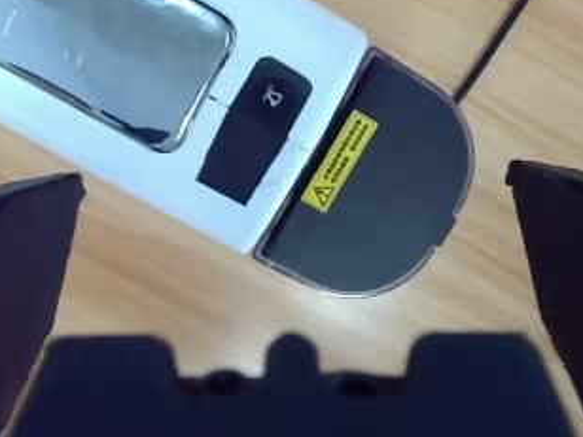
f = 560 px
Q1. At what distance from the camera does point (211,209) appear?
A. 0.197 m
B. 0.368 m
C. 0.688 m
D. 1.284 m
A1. A

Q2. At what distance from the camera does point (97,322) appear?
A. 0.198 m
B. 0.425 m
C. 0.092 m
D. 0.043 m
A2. B

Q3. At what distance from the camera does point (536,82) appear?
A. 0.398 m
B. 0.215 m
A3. A

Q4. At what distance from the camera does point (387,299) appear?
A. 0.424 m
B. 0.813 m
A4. A

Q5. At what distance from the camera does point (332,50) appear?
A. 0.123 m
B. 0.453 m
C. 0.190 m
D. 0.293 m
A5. C

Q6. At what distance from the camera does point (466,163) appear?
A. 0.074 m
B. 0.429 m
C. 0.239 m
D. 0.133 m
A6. C

